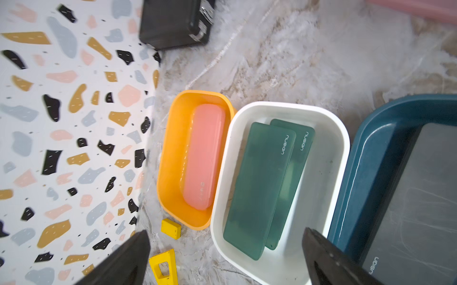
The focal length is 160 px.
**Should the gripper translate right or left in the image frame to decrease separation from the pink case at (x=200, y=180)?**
Left

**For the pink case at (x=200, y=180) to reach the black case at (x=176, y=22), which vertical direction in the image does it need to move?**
Up

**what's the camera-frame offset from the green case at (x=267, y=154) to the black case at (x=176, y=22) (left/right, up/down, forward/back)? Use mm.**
170 millimeters to the left / 269 millimeters up / 106 millimeters forward

